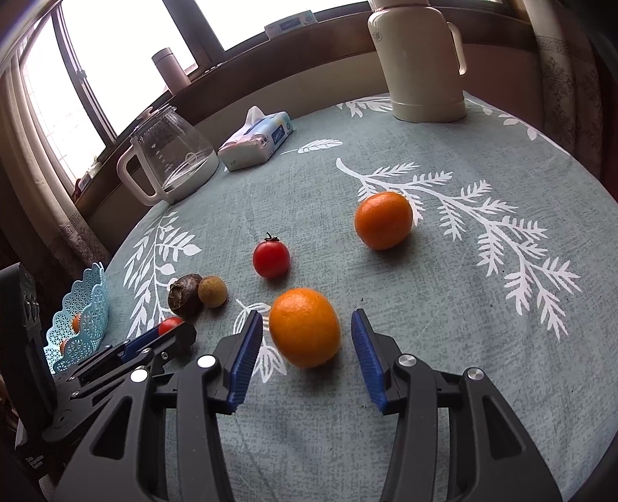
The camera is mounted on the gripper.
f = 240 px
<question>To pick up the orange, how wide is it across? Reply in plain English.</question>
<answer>The width across the orange works out to 3.5 cm.</answer>
